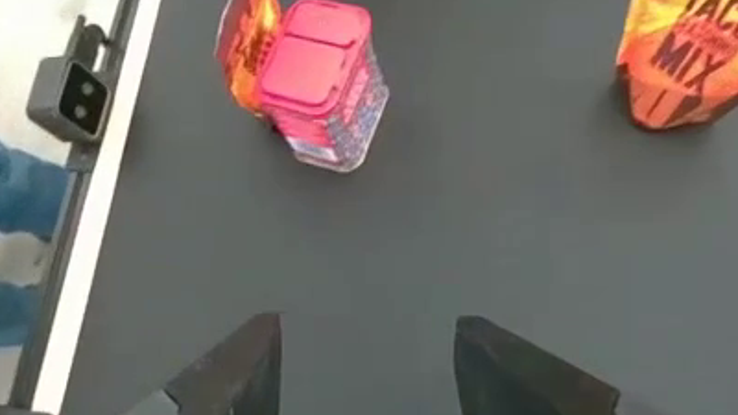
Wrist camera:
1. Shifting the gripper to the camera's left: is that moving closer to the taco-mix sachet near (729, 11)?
No.
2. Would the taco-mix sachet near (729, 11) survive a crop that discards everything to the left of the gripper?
Yes.
